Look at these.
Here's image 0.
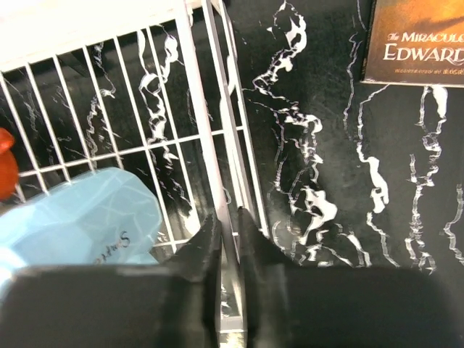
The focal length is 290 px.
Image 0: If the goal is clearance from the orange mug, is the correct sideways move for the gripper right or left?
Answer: Right
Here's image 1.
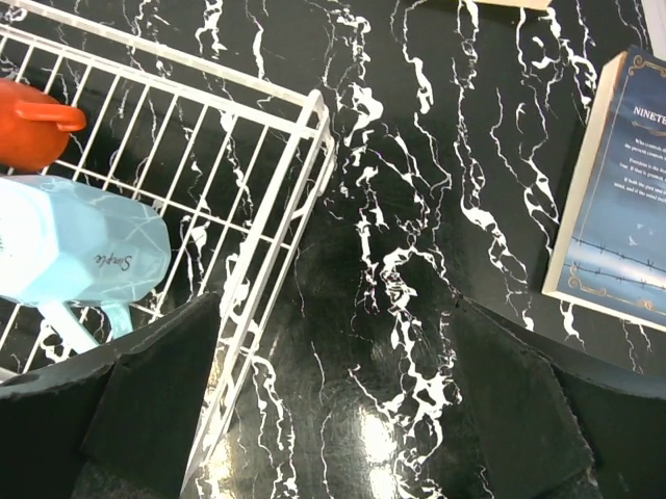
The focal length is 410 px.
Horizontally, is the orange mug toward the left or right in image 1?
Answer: Left
